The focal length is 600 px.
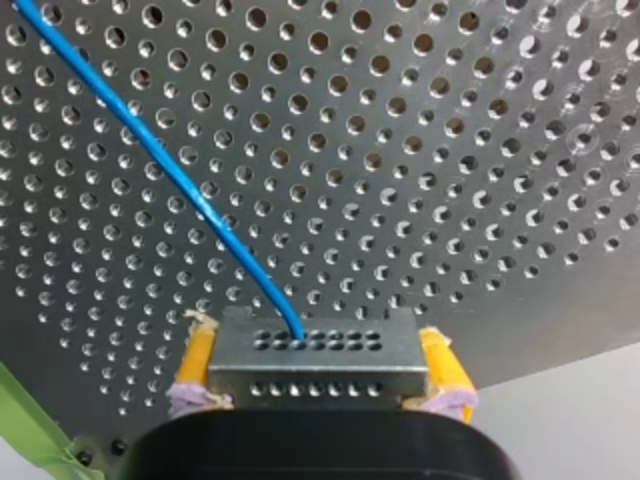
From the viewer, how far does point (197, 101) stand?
0.924 feet

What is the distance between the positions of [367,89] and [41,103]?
0.507 feet

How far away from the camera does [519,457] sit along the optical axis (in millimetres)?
383

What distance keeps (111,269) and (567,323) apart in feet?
0.82

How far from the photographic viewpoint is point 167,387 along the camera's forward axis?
36.7 cm

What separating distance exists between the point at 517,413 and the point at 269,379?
0.970 feet

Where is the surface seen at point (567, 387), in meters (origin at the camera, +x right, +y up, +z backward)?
(0.143, -0.085, -0.351)

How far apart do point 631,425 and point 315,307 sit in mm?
206

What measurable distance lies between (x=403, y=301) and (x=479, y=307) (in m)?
0.04

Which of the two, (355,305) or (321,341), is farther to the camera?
(355,305)

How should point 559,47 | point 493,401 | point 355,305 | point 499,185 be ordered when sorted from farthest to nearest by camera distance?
point 493,401 → point 355,305 → point 499,185 → point 559,47

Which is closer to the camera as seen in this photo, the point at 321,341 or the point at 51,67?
the point at 321,341

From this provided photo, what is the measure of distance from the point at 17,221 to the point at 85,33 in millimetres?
109

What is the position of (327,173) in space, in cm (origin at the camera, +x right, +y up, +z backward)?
(0.3, 3.3, -29.3)

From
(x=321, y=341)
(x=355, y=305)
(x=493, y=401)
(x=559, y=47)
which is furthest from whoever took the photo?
(x=493, y=401)

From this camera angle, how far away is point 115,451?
1.306ft

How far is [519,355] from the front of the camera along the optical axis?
0.34 meters

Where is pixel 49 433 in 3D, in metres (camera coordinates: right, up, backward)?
(-0.179, -0.128, -0.394)

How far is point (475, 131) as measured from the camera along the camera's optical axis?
0.915 ft

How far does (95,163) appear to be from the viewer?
0.30 m

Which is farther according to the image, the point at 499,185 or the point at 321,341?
the point at 499,185

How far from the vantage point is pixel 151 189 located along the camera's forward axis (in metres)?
0.30

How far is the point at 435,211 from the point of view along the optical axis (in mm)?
303
